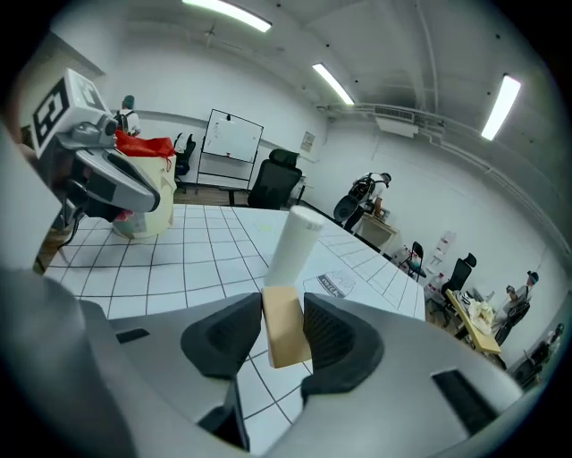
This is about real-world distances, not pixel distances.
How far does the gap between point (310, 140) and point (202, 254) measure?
4560mm

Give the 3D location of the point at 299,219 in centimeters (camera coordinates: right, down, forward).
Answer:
(2.3, -1.0, 19.8)

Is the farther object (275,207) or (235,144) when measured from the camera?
(235,144)

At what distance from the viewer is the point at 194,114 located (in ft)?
6.366

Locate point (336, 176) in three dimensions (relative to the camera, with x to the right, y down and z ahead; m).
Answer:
(1.589, -1.515, 3.829)

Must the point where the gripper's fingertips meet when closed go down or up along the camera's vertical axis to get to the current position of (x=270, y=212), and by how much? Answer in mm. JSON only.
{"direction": "up", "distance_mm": 124}

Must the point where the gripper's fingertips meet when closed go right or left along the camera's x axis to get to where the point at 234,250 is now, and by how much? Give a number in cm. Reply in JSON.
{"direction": "left", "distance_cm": 12.1}

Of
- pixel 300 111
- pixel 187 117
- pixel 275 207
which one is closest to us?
pixel 275 207

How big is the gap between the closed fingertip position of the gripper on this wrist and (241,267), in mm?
212

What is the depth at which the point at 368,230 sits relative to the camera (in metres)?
3.188

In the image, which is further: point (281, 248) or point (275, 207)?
point (275, 207)

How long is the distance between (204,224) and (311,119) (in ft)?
14.797

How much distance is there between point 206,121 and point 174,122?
647 mm

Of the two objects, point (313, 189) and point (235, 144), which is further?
point (313, 189)

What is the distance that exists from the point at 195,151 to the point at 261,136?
62.62 inches

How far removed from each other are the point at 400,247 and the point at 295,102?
4517mm

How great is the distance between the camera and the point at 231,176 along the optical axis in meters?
3.083

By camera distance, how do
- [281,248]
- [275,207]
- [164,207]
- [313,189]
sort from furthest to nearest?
[313,189], [275,207], [164,207], [281,248]

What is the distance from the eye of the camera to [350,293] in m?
0.331

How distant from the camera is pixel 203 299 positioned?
0.643ft

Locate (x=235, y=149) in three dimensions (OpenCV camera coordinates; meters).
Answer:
(-1.078, -1.699, 2.672)

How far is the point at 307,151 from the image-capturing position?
12.892 ft

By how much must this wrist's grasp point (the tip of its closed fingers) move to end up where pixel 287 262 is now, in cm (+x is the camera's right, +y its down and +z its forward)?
(1.2, 0.9, 12.0)

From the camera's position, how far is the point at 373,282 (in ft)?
1.350

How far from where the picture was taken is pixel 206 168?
2635 millimetres

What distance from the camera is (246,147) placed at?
2769mm

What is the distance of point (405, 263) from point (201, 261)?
3.365m
